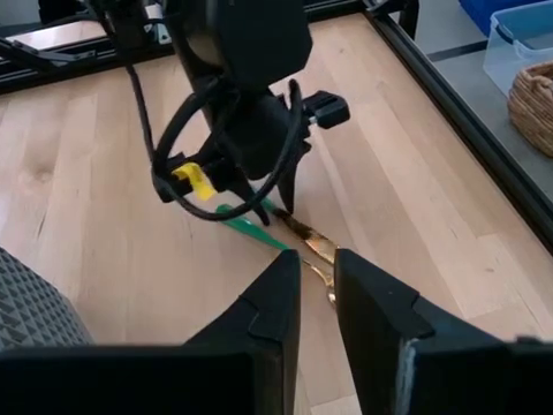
Which way should the camera turn, right or left, for the yellow tag @ x=188, y=172 to leave the frame before whatever is at the centre of the current view does?
(1) left (2) right
(2)
A gripper heading camera-left to come level with the green handle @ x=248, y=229 halts here. Which error is this, overshot or stopped short?
(1) stopped short (2) overshot
(1)
If you stood in front of the camera, facing it, which way, left or right, would you turn your head to look straight at the yellow tag @ x=188, y=172?
(1) right (2) left
(1)
For the green handle to switch to the other side of the gripper, must it move left or right in the camera's view?
(1) right (2) left
(1)
